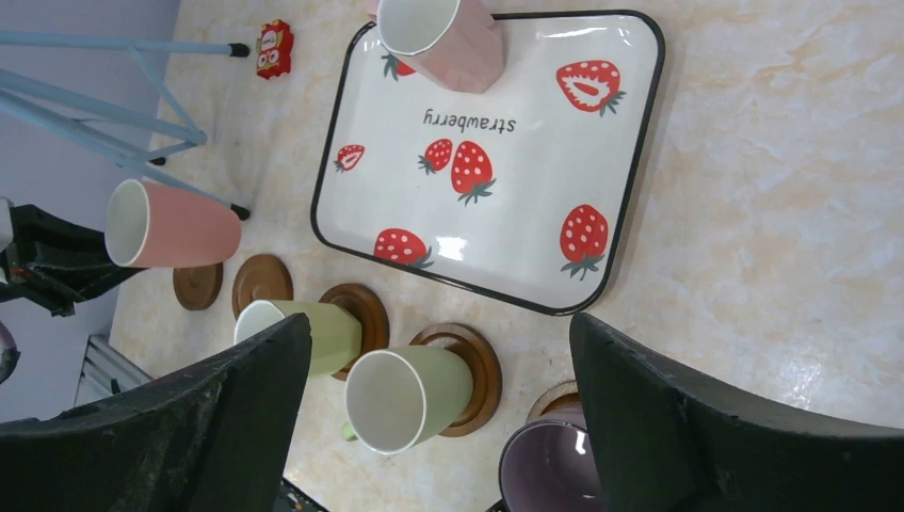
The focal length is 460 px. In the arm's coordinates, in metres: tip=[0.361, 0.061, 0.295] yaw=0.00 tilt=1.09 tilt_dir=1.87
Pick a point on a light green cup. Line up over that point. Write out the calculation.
Light green cup: pixel (397, 386)
Going straight down, the gripper lands at: (604, 323)
Offset right in the picture ≈ -0.168 m
Offset up in the picture ≈ -0.055 m
Picture right, in the arm's axes = (cos(yaw), sin(yaw)) = (cos(0.00), sin(0.00)) = (1.000, 0.000)
Picture up, in the arm's axes = (-sin(yaw), cos(yaw)) = (0.000, 1.000)
Move = offset right * picture right + offset up * picture up = -0.168 * (1.000, 0.000) + (-0.055) * (0.000, 1.000) = (-0.168, -0.055) m
New position = tip + move = (0.361, 0.061) + (-0.168, -0.055) = (0.193, 0.006) m
Length of the move = sqrt((-0.168)^2 + (-0.055)^2) = 0.177 m
Already lined up (within 0.02 m)? 0.177 >= 0.02, so no
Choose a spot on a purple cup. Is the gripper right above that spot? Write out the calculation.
Purple cup: pixel (547, 468)
Going straight down, the gripper lands at: (604, 323)
Offset right in the picture ≈ -0.048 m
Offset up in the picture ≈ -0.120 m
Picture right, in the arm's axes = (cos(yaw), sin(yaw)) = (cos(0.00), sin(0.00)) = (1.000, 0.000)
Picture up, in the arm's axes = (-sin(yaw), cos(yaw)) = (0.000, 1.000)
Move = offset right * picture right + offset up * picture up = -0.048 * (1.000, 0.000) + (-0.120) * (0.000, 1.000) = (-0.048, -0.120) m
New position = tip + move = (0.361, 0.061) + (-0.048, -0.120) = (0.313, -0.059) m
Length of the move = sqrt((-0.048)^2 + (-0.120)^2) = 0.129 m
Lined up (within 0.02 m)? 0.129 >= 0.02, so no
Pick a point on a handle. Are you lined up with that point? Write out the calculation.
Handle: pixel (350, 436)
Going straight down, the gripper lands at: (604, 323)
Offset right in the picture ≈ -0.203 m
Offset up in the picture ≈ -0.098 m
Picture right, in the arm's axes = (cos(yaw), sin(yaw)) = (cos(0.00), sin(0.00)) = (1.000, 0.000)
Picture up, in the arm's axes = (-sin(yaw), cos(yaw)) = (0.000, 1.000)
Move = offset right * picture right + offset up * picture up = -0.203 * (1.000, 0.000) + (-0.098) * (0.000, 1.000) = (-0.203, -0.098) m
New position = tip + move = (0.361, 0.061) + (-0.203, -0.098) = (0.158, -0.037) m
Length of the move = sqrt((-0.203)^2 + (-0.098)^2) = 0.225 m
Lined up (within 0.02 m)? 0.225 >= 0.02, so no
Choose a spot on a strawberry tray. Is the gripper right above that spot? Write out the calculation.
Strawberry tray: pixel (472, 192)
Going straight down, the gripper lands at: (604, 323)
Offset right in the picture ≈ -0.122 m
Offset up in the picture ≈ 0.130 m
Picture right, in the arm's axes = (cos(yaw), sin(yaw)) = (cos(0.00), sin(0.00)) = (1.000, 0.000)
Picture up, in the arm's axes = (-sin(yaw), cos(yaw)) = (0.000, 1.000)
Move = offset right * picture right + offset up * picture up = -0.122 * (1.000, 0.000) + 0.130 * (0.000, 1.000) = (-0.122, 0.130) m
New position = tip + move = (0.361, 0.061) + (-0.122, 0.130) = (0.239, 0.191) m
Length of the move = sqrt((-0.122)^2 + 0.130^2) = 0.178 m
Lined up (within 0.02 m)? 0.178 >= 0.02, so no
